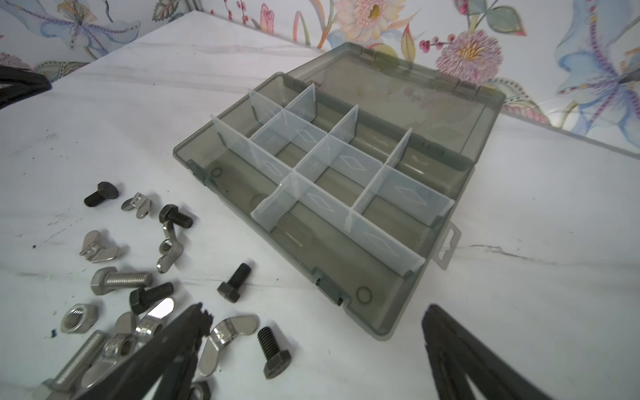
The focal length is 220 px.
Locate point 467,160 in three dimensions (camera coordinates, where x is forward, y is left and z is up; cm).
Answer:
(24.0, -16.8, 2.8)

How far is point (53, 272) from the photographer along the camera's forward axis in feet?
0.842

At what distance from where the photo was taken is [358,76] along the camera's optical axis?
412 mm

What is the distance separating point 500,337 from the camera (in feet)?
0.654

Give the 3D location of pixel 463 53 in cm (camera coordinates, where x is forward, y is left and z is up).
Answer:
(36.8, -25.0, 20.7)

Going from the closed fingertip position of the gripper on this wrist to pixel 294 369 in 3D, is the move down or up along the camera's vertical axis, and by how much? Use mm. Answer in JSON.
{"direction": "down", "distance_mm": 98}

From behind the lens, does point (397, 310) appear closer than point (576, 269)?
Yes

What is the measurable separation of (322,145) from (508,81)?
13.28 inches

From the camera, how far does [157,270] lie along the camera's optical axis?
0.251 meters

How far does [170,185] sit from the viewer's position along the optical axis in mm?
311

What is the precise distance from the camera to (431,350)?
89mm

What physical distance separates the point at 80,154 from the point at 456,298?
1.788ft

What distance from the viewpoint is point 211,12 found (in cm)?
64.8

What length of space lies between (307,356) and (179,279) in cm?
15.5

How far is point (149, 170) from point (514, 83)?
0.575 m

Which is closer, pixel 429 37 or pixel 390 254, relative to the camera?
pixel 390 254

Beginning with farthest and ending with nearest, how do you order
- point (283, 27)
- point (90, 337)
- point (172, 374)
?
point (283, 27), point (90, 337), point (172, 374)

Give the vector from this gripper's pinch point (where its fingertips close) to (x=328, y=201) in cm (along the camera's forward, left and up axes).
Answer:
(13.2, -1.8, 3.8)

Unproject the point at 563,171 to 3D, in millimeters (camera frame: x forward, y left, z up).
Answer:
(284, -321, 19)

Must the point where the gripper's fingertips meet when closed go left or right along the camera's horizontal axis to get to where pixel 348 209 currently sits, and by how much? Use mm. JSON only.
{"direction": "right", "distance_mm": 36}

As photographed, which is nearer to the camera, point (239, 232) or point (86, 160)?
point (239, 232)

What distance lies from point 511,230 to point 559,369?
0.384 ft

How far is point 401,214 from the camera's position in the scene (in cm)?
26.4

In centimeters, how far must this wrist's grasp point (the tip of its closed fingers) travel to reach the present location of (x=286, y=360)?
12.6

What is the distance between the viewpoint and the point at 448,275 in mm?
229

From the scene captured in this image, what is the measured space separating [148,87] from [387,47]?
0.472 meters

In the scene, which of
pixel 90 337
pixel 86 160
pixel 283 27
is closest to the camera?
pixel 90 337
